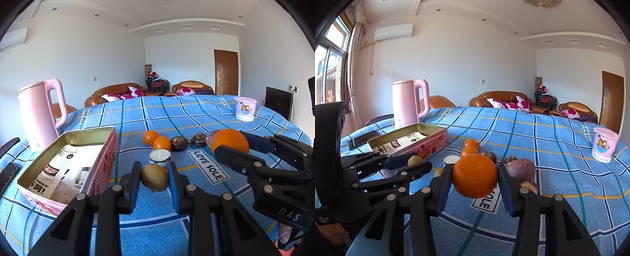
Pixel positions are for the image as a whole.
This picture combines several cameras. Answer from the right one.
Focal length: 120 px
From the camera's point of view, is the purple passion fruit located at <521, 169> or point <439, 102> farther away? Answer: Between the purple passion fruit located at <521, 169> and point <439, 102>, the one that lies farther from the camera is point <439, 102>.
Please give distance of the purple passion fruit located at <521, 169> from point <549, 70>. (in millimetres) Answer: The Euclidean distance from the purple passion fruit located at <521, 169> to point <549, 70> measures 4693mm.
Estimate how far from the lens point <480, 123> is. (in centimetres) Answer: Looking through the camera, point <480, 123> is about 45.3cm away.
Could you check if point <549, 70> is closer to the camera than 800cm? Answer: yes
